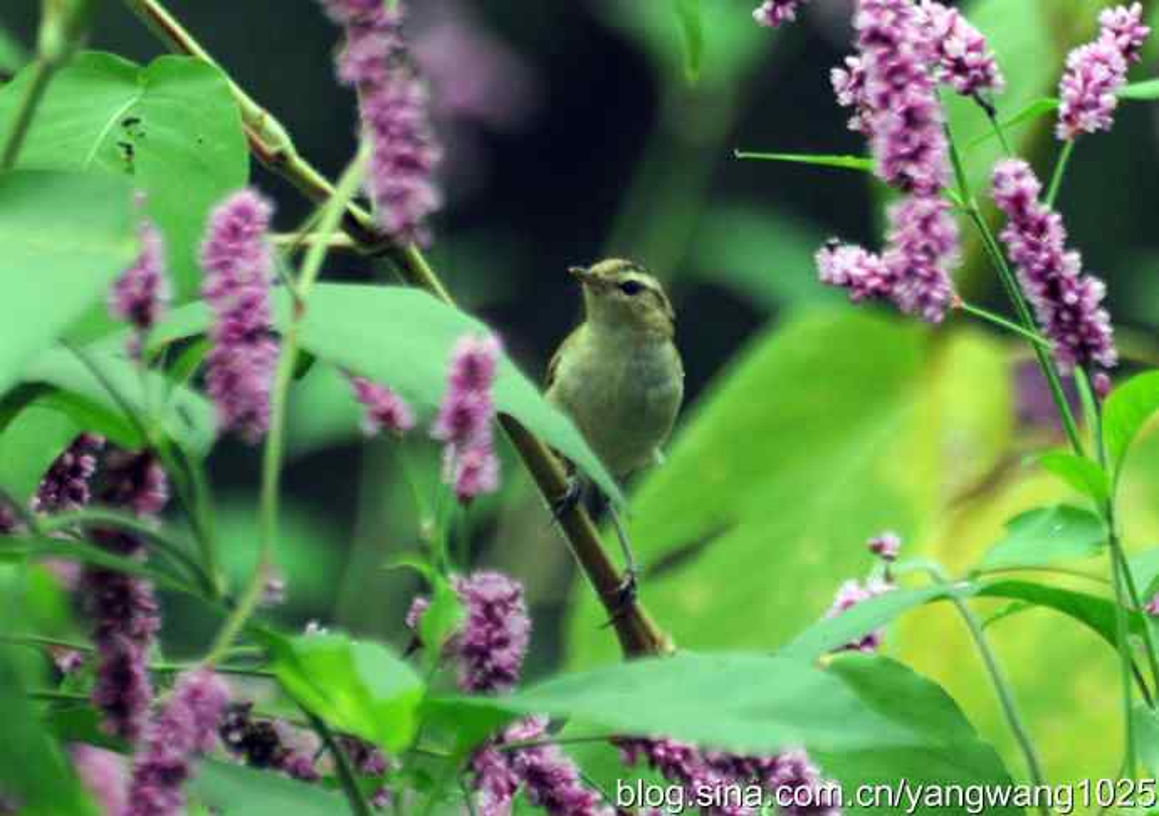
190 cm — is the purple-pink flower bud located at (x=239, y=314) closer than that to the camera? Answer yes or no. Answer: yes
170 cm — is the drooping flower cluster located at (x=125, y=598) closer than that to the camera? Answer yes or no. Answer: yes
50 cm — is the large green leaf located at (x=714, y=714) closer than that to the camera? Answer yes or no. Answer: no
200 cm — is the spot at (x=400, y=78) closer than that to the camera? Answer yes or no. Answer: yes
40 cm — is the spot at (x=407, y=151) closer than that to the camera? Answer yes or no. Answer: no
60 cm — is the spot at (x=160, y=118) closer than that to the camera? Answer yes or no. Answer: no
